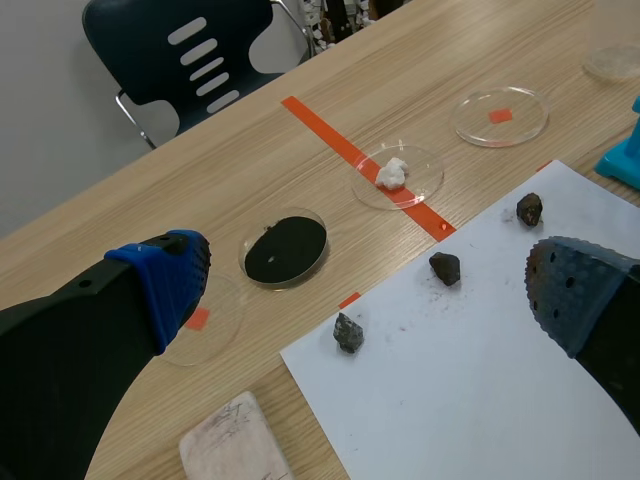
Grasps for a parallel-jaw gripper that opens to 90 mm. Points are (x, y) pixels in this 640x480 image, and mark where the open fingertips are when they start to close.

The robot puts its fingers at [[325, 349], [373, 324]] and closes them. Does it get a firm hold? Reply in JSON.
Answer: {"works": true}

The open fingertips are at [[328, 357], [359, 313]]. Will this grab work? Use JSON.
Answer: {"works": true}

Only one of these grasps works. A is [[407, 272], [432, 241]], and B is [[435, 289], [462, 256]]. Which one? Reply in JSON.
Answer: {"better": "B", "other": "misses"}

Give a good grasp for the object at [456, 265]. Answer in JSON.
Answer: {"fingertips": [[428, 287], [463, 254]]}

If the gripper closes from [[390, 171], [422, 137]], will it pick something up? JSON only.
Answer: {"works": false, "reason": "finger_hits_object"}

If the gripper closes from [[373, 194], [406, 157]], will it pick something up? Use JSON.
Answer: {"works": true}

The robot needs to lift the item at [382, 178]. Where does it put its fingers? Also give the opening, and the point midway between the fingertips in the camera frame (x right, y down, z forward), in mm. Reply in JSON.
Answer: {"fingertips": [[369, 172], [419, 182]], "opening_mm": 55, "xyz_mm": [70, -70, 394]}

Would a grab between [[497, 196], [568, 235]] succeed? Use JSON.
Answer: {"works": true}

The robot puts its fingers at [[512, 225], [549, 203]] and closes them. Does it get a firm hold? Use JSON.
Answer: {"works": true}

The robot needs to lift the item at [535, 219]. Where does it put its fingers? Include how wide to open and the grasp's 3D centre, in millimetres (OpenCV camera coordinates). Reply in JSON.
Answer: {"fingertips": [[502, 210], [555, 217]], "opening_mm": 41, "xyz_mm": [170, -28, 327]}

